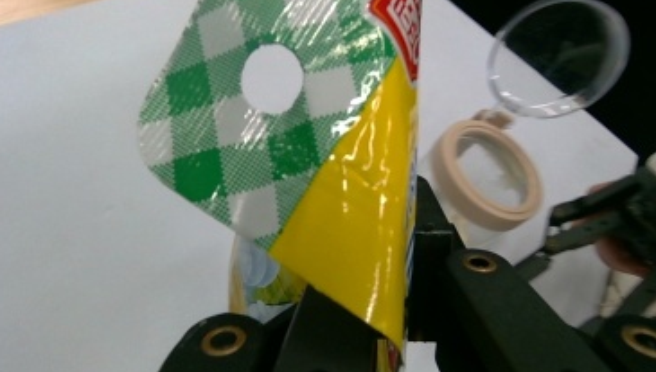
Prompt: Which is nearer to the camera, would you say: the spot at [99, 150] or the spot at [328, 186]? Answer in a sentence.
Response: Pretty sure it's the spot at [328, 186].

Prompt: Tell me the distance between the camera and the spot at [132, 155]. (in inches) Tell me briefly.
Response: Depth: 10.8 inches.

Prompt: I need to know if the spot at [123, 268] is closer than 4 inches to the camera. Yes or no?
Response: no

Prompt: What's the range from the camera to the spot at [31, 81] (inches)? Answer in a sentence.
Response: Its depth is about 11.0 inches.

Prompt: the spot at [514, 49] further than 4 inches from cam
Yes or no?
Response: yes

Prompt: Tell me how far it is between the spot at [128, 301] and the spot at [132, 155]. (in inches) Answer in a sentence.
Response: That's roughly 4.0 inches.

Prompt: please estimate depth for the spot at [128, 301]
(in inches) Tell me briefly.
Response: About 8.9 inches from the camera.

